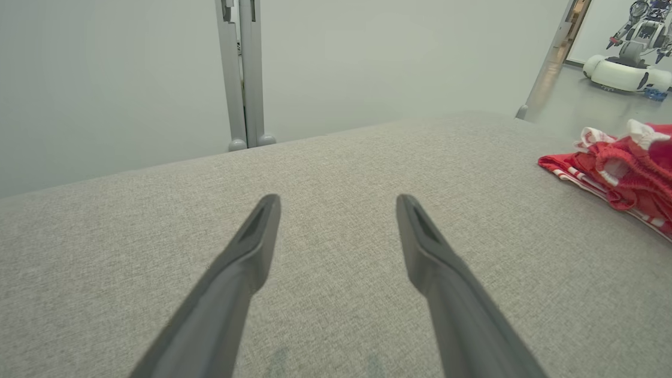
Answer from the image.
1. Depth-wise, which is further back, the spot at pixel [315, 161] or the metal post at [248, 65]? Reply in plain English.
The metal post at [248, 65] is the farther one.
